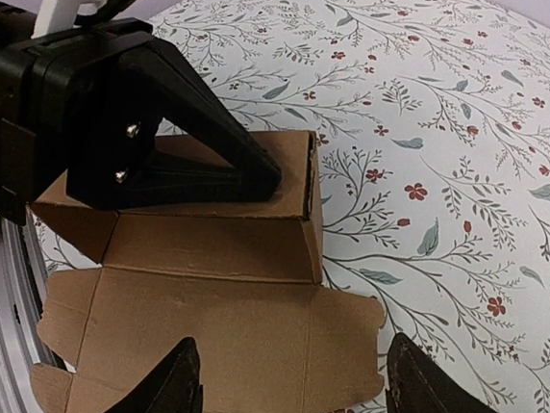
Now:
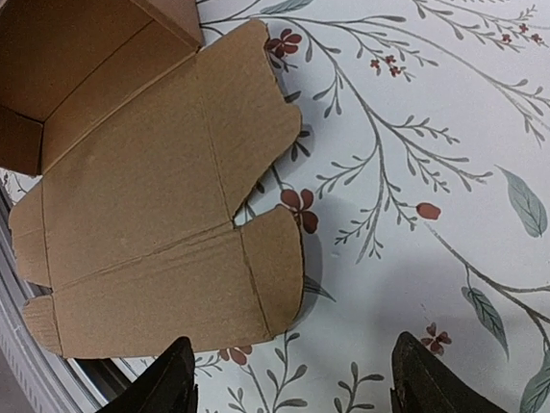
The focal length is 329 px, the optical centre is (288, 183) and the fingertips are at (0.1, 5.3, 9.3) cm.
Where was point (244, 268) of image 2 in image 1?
out of view
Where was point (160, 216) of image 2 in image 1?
[242, 391]
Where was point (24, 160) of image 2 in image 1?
[89, 243]
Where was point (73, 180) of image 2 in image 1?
[148, 305]
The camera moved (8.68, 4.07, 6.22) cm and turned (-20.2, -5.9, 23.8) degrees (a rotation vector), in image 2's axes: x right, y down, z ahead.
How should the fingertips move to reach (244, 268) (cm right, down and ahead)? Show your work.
Same point in image 1: out of view, so can't triangulate
Estimated depth: about 12.8 cm
Right of the camera = (x - centre x) * depth / focal length = (244 - 288) * 12.8 / 329 = -1.7 cm
Down from the camera = (y - centre y) * depth / focal length = (268 - 183) * 12.8 / 329 = 3.3 cm
From the fingertips = (right, down, depth) - fingertips = (-1.7, 3.3, 12.8) - (0.1, 5.3, 9.3) = (-1.8, -2.0, 3.5) cm
Would the fingertips close on that exact spot? no
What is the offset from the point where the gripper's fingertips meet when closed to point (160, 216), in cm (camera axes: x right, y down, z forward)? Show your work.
Same point in image 1: (242, 391)
Lens distortion: significant, but it mostly cancels in the depth
Without the rotation = (242, 391) rotated by (20.2, 5.9, -23.8) degrees = (333, 251)
Shift in x = 333 - 160 = 173 px
Pixels from centre = 333 - 288 = 45 px
Depth = (focal length * move right - pixels from centre * move ahead) / shift = (329 * 8.68 - 45 * 6.22) / 173 = (2855.72 - 279.9) / 173 = 2575.82 / 173 = 14.9 cm
Right of the camera: about -6.2 cm
Down from the camera: about 1.6 cm
From the fingertips = (right, down, depth) - fingertips = (-6.2, 1.6, 14.9) - (0.1, 5.3, 9.3) = (-6.3, -3.7, 5.6) cm
Would the fingertips close on that exact spot? no
